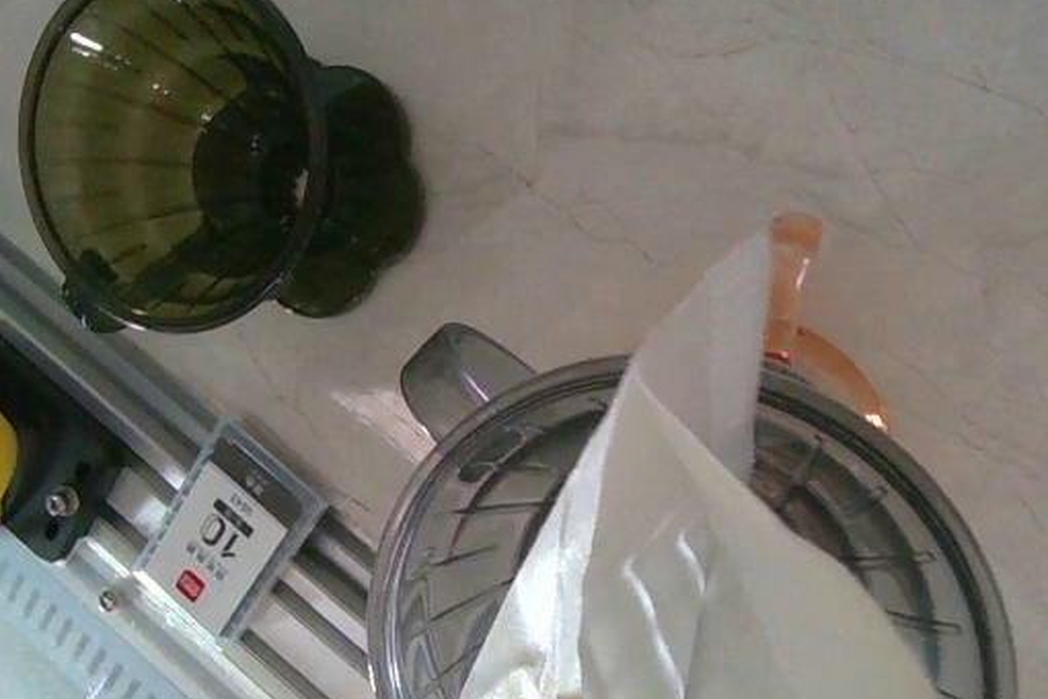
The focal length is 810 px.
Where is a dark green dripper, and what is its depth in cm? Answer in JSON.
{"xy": [212, 140], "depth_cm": 28.3}
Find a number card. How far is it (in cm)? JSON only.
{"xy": [233, 521], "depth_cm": 33.3}
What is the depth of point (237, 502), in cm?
33.1
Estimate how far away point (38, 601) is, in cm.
38.3
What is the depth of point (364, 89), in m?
0.292
